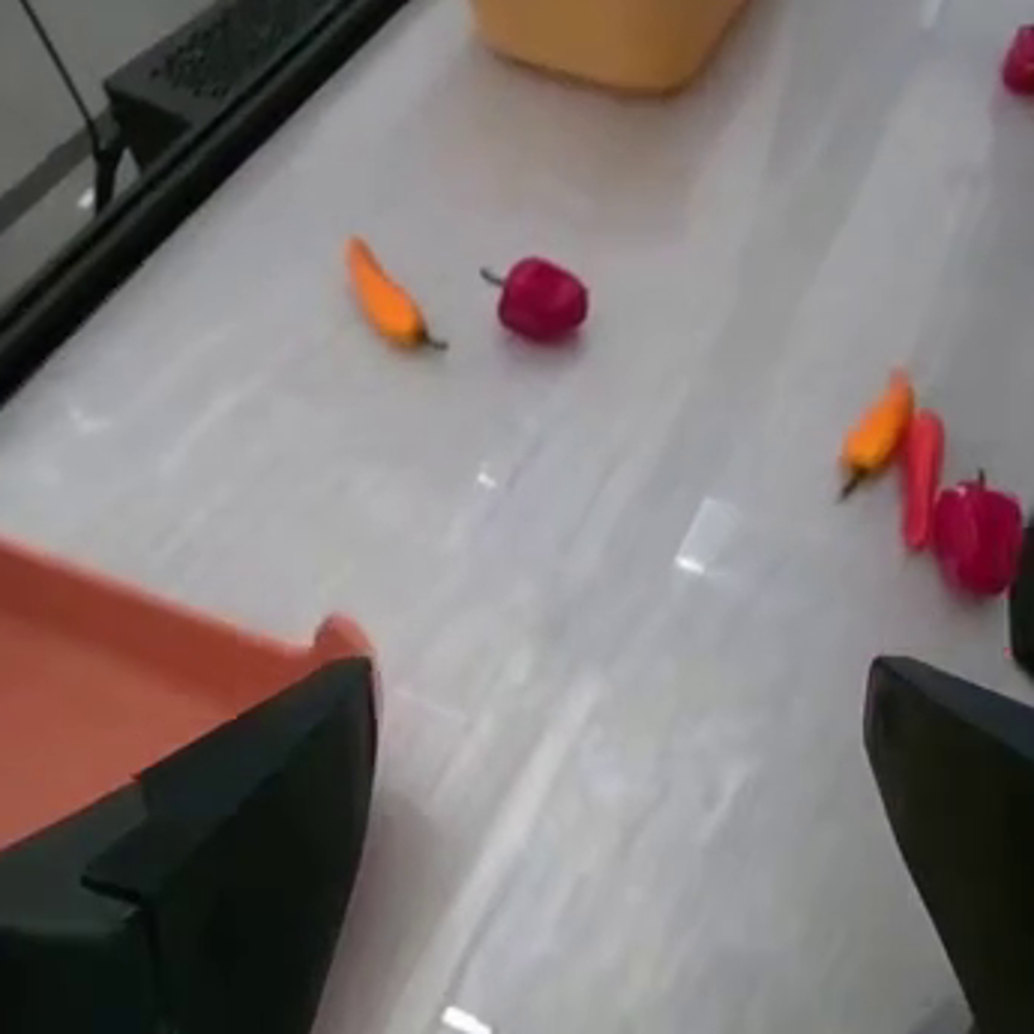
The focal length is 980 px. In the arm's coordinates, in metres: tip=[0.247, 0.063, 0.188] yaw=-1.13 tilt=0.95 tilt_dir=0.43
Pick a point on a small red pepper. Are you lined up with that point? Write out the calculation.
Small red pepper: pixel (540, 301)
Where the gripper would land if lowered vertically: (556, 1012)
Gap right in the image ~ -0.004 m
Gap up in the image ~ 0.251 m
Image right, in the arm's axes = (cos(yaw), sin(yaw)) = (cos(-1.13), sin(-1.13)) = (0.427, -0.904)
Image up, in the arm's axes = (-sin(yaw), cos(yaw)) = (0.904, 0.427)
Move = gap right * image right + gap up * image up = -0.004 * (0.427, -0.904) + 0.251 * (0.904, 0.427) = (0.225, 0.111) m
New position = tip + move = (0.247, 0.063) + (0.225, 0.111) = (0.472, 0.174) m
Length of the move = sqrt(0.225**2 + 0.111**2) = 0.251 m
Lined up (within 0.02 m)? 0.251 >= 0.02, so no
